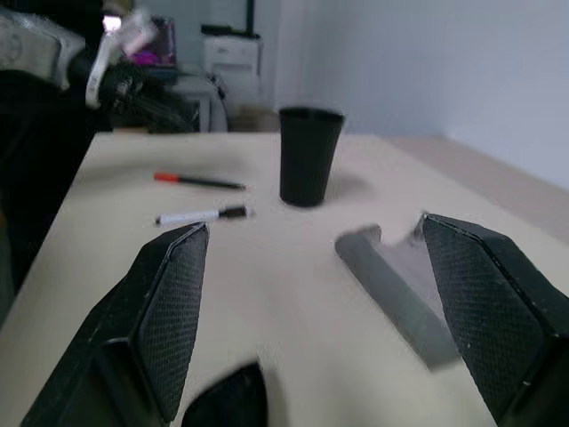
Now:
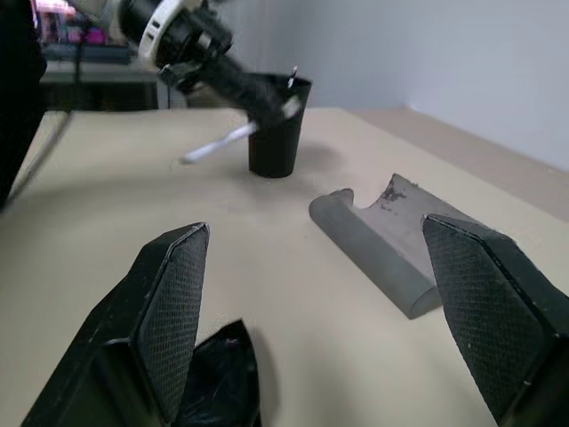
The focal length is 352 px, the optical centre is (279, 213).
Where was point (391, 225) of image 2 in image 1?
[419, 265]
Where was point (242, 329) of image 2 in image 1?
[257, 372]
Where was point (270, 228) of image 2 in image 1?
[295, 260]
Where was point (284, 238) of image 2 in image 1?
[308, 272]
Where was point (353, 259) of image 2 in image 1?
[376, 300]
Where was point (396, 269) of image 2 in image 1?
[420, 317]
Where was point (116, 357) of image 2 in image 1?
on the gripper
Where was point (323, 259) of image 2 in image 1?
[345, 297]
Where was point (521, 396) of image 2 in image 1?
on the gripper
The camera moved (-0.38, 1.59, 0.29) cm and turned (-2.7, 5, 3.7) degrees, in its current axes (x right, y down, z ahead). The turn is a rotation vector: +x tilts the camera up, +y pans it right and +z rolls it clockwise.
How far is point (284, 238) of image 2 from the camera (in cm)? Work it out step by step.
Same point in image 1: (308, 272)
Lens distortion: small
With the camera's turn undone = (308, 272) rotated by (2.7, -5, -3.7) degrees = (280, 254)
Shift in y = 254 - 238 = 16 px
Pixels from centre = 254 - 213 = 41 px
Depth = (focal length · move down - pixels from centre · move ahead) / shift = (352 · 1.59 - 41 · 0.29) / 16 = (559.68 - 11.89) / 16 = 547.79 / 16 = 34.2 cm
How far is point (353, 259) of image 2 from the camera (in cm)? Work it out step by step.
Same point in image 1: (376, 300)
Lens distortion: small
With the camera's turn undone = (376, 300) rotated by (2.7, -5, -3.7) degrees = (348, 276)
Shift in y = 276 - 259 = 17 px
Pixels from centre = 276 - 213 = 63 px
Depth = (focal length · move down - pixels from centre · move ahead) / shift = (352 · 1.59 - 63 · 0.29) / 17 = (559.68 - 18.27) / 17 = 541.41 / 17 = 31.8 cm
